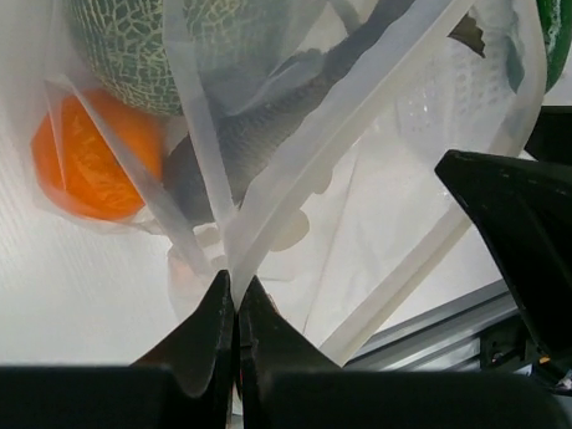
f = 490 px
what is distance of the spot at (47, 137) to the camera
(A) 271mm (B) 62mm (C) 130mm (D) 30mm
(A)
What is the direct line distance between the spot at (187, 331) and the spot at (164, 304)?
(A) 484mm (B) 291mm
(B)
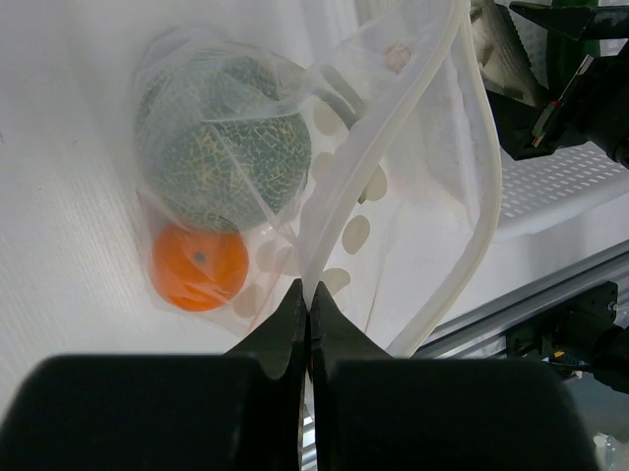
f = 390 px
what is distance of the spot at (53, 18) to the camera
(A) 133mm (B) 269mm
(B)
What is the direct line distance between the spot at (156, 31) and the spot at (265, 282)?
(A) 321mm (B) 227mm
(B)
